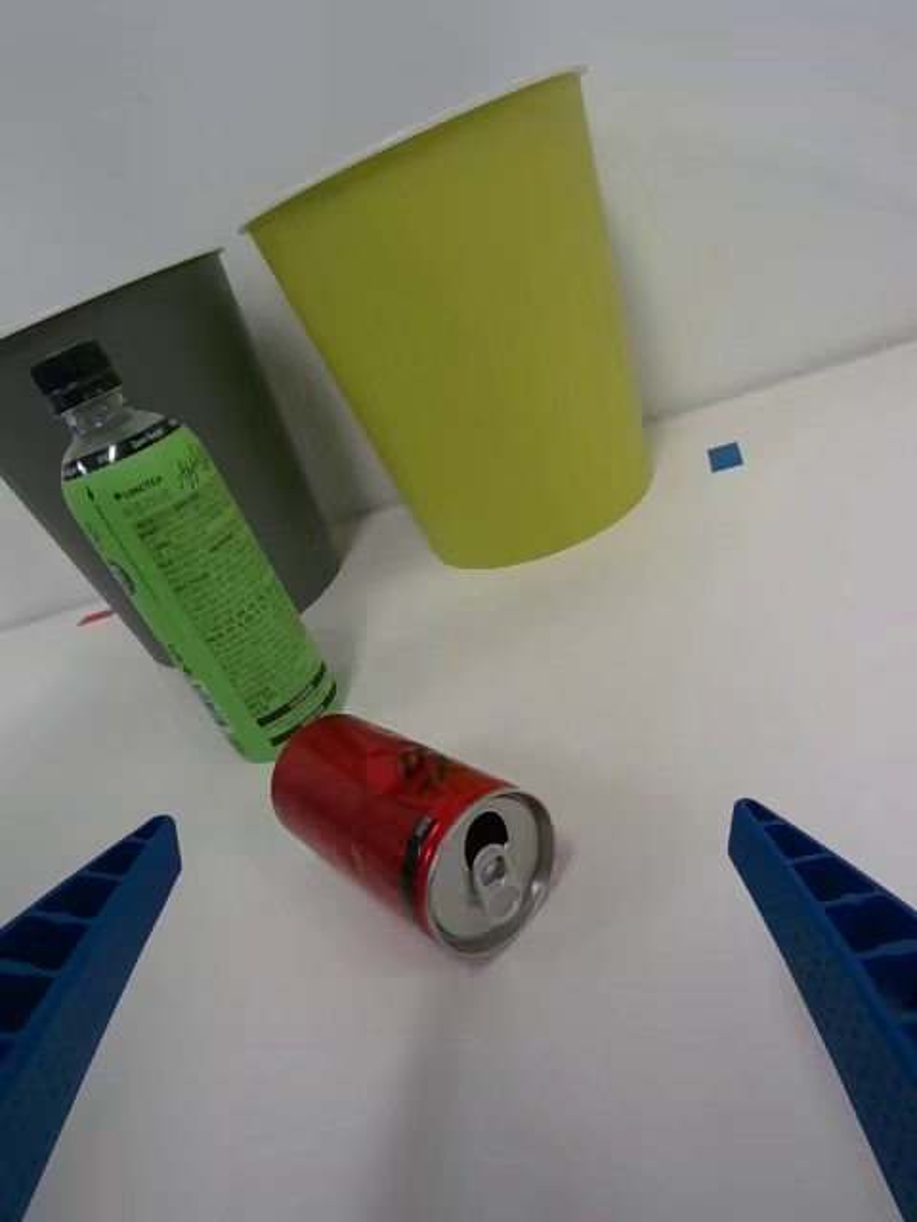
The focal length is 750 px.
Would you mind estimating how wide the red can is? Round it. Answer in a sentence. To fit around the red can, the fingers should spread 2 in.
Okay, and how long is the red can? Round it. Tell me briefly. End to end, the red can spans about 4 in.
Not the pixel distance, the real one: how far is the gray bin at 226,382 from the light green bin at 480,329? Round it. Answer in a sentence. The direct distance between the gray bin at 226,382 and the light green bin at 480,329 works out to 7 in.
